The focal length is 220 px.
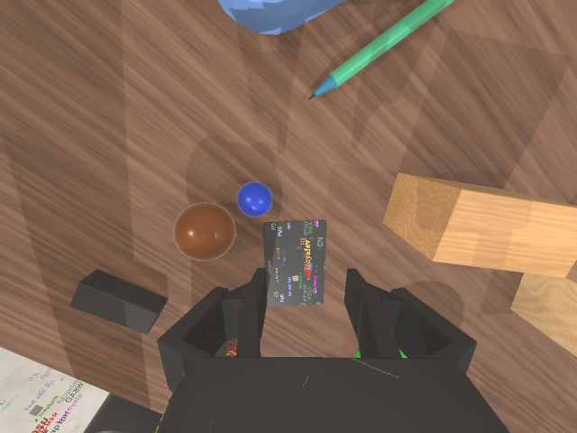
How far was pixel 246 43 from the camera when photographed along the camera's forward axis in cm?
14.6

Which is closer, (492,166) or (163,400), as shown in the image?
(492,166)

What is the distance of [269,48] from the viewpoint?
147 millimetres

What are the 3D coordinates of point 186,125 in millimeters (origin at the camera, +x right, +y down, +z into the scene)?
(-73, -65, 160)

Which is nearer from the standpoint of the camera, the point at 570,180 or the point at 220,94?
the point at 220,94

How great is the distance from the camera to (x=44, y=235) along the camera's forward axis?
181mm

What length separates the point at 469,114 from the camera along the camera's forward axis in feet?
0.547

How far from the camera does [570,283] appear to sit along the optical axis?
181 millimetres

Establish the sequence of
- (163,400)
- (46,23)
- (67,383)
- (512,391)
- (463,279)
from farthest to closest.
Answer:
(67,383) → (512,391) → (163,400) → (463,279) → (46,23)

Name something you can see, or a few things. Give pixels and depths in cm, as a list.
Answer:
- card (295, 262): 19.9 cm
- block (483, 225): 12.3 cm
- box (118, 301): 18.1 cm
- pen (381, 44): 14.1 cm
- ball (254, 199): 15.3 cm

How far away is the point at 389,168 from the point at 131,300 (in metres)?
0.235

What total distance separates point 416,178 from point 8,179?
29.6 cm

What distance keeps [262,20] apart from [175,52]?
6.2 centimetres

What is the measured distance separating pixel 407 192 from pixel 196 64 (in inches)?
6.68

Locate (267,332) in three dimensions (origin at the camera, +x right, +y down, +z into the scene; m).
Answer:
(-0.021, 0.116, 0.224)

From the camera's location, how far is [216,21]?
0.463 ft

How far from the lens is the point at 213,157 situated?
0.168 meters

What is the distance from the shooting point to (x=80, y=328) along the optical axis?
0.212 metres
